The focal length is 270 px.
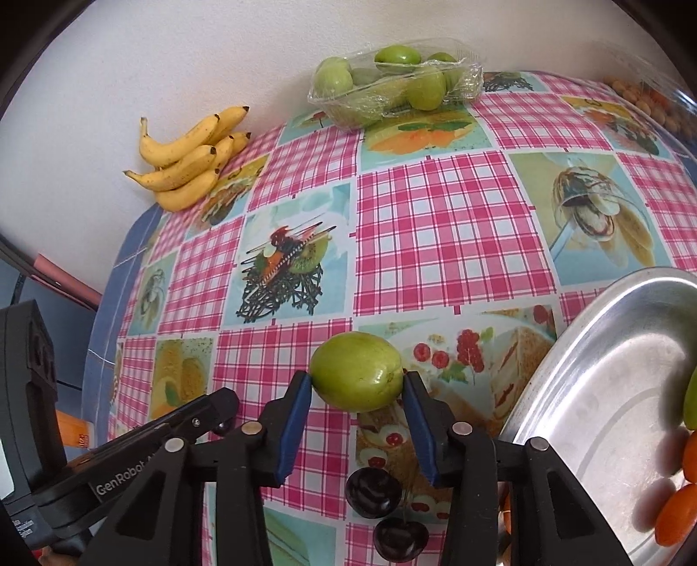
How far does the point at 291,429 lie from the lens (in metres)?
0.082

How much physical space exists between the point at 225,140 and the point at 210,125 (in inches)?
1.46

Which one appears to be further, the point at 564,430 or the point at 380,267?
the point at 380,267

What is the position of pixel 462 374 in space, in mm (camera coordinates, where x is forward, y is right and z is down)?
(128, 57, 35)

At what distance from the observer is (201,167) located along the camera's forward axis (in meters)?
0.295

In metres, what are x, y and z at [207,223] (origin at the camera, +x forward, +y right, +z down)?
(0.289, -0.183, -0.105)

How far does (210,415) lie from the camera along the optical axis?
0.438 ft

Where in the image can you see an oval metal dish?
(610,392)

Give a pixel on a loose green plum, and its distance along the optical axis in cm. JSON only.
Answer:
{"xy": [356, 372], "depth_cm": 10.7}

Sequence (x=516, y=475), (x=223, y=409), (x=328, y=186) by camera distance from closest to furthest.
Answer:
1. (x=516, y=475)
2. (x=223, y=409)
3. (x=328, y=186)

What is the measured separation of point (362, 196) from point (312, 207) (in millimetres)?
45

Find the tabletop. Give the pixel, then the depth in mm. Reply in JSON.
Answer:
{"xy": [453, 227], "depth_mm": 160}

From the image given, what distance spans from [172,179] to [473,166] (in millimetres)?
406

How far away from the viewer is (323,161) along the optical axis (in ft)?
0.787

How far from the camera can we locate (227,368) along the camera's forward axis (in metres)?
0.192

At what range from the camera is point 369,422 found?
137 mm

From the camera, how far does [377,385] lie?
10.7 cm

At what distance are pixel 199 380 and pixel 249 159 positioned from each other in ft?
1.005

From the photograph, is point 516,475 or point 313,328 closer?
point 516,475

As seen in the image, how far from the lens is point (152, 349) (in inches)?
9.88
